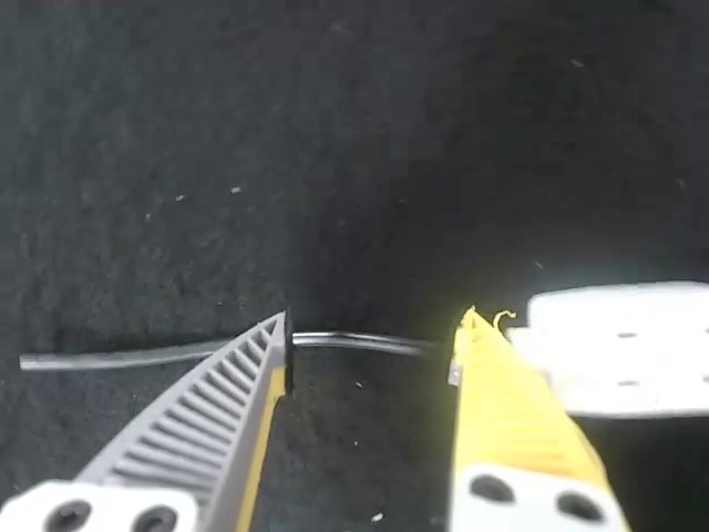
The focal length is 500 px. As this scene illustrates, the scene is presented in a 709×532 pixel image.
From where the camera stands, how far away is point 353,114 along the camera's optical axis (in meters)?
0.14

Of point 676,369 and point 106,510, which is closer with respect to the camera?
point 106,510

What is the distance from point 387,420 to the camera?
144 millimetres

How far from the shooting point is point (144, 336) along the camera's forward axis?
143 millimetres

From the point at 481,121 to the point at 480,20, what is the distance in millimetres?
27

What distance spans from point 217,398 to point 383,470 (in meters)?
0.07

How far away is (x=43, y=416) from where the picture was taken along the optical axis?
0.14 m

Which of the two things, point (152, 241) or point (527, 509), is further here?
point (152, 241)

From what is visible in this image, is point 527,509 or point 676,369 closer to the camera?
point 527,509

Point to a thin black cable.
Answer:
(355,343)

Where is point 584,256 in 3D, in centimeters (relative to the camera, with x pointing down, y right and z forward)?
(-0.1, 6.7, 14.0)

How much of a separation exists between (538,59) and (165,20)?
0.10 metres

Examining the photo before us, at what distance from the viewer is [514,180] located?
14.0 centimetres

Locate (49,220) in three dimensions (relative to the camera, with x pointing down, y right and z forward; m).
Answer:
(-0.011, -0.082, 0.142)

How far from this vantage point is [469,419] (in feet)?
0.30

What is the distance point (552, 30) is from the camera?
13.7 centimetres

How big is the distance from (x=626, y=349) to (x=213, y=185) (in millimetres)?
116

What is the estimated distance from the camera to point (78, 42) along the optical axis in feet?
0.46

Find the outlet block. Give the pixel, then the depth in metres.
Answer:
(620, 347), 0.127 metres
